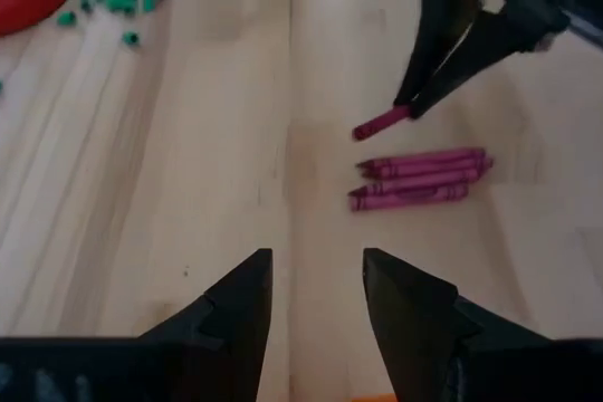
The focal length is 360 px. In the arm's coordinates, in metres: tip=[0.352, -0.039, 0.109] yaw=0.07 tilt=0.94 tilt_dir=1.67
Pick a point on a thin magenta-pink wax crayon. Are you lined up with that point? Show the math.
Thin magenta-pink wax crayon: at (421, 168)
Spot straight below the gripper: (319, 349)
Gap right in the picture ≈ 0.076 m
Gap up in the picture ≈ 0.117 m
Picture right, in the arm's axes = (cos(yaw), sin(yaw)) = (cos(0.07), sin(0.07)) = (0.998, 0.070)
Picture up, in the arm's axes = (-sin(yaw), cos(yaw)) = (-0.070, 0.998)
Move = gap right * picture right + gap up * picture up = 0.076 * (0.998, 0.070) + 0.117 * (-0.070, 0.998) = (0.068, 0.122) m
New position = tip + move = (0.352, -0.039) + (0.068, 0.122) = (0.420, 0.083) m
Distance to move = sqrt(0.068^2 + 0.122^2) = 0.140 m
Lined up (within 0.02 m)? 0.140 >= 0.02, so no
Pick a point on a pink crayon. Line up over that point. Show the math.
Pink crayon: at (466, 176)
Spot straight below the gripper: (319, 349)
Gap right in the picture ≈ 0.106 m
Gap up in the picture ≈ 0.110 m
Picture right, in the arm's axes = (cos(yaw), sin(yaw)) = (cos(0.07), sin(0.07)) = (0.998, 0.070)
Picture up, in the arm's axes = (-sin(yaw), cos(yaw)) = (-0.070, 0.998)
Move = gap right * picture right + gap up * picture up = 0.106 * (0.998, 0.070) + 0.110 * (-0.070, 0.998) = (0.098, 0.117) m
New position = tip + move = (0.352, -0.039) + (0.098, 0.117) = (0.450, 0.078) m
Distance to move = sqrt(0.098^2 + 0.117^2) = 0.153 m
Lined up before moving (within 0.02 m)? 0.153 >= 0.02, so no
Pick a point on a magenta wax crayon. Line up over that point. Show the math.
Magenta wax crayon: at (451, 155)
Spot straight below the gripper: (319, 349)
Gap right in the picture ≈ 0.099 m
Gap up in the picture ≈ 0.126 m
Picture right, in the arm's axes = (cos(yaw), sin(yaw)) = (cos(0.07), sin(0.07)) = (0.998, 0.070)
Picture up, in the arm's axes = (-sin(yaw), cos(yaw)) = (-0.070, 0.998)
Move = gap right * picture right + gap up * picture up = 0.099 * (0.998, 0.070) + 0.126 * (-0.070, 0.998) = (0.090, 0.133) m
New position = tip + move = (0.352, -0.039) + (0.090, 0.133) = (0.442, 0.094) m
Distance to move = sqrt(0.090^2 + 0.133^2) = 0.161 m
Lined up before moving (within 0.02 m)? 0.161 >= 0.02, so no
